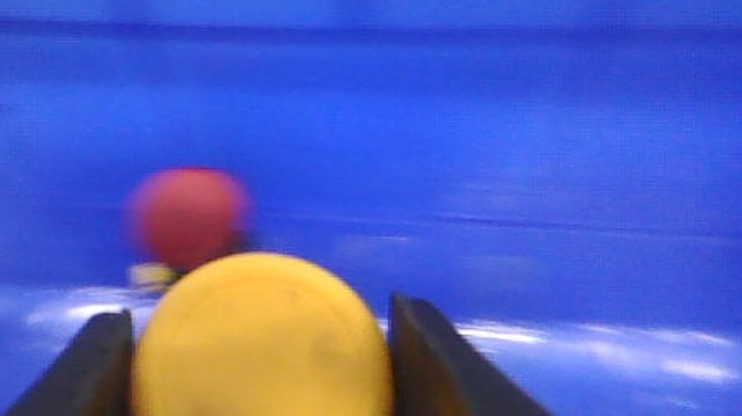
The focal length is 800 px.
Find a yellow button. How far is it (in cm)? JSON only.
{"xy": [263, 376], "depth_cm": 10.5}
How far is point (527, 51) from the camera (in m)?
0.232
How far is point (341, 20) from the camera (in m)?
0.231
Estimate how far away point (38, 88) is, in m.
0.284
